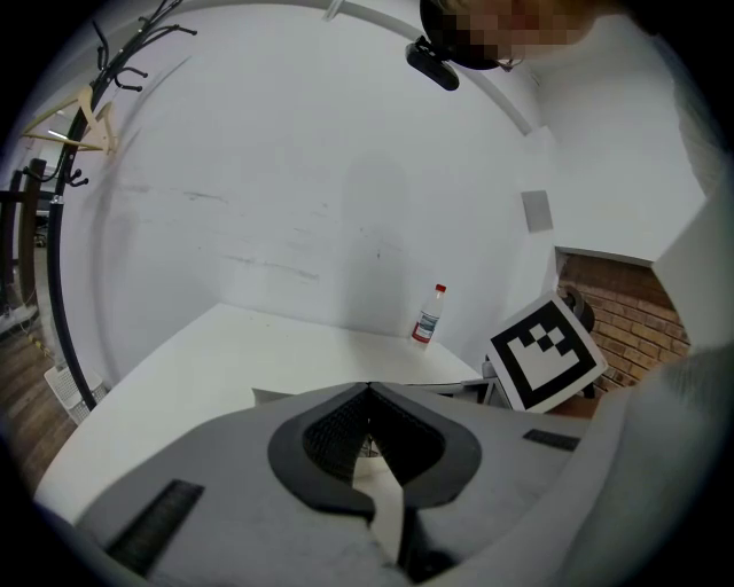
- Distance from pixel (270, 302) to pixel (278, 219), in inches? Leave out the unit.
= 9.6
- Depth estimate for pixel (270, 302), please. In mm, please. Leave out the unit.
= 482
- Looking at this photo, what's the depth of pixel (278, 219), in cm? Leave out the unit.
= 44.2
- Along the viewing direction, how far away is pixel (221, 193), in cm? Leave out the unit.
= 37.2
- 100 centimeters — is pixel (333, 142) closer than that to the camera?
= Yes
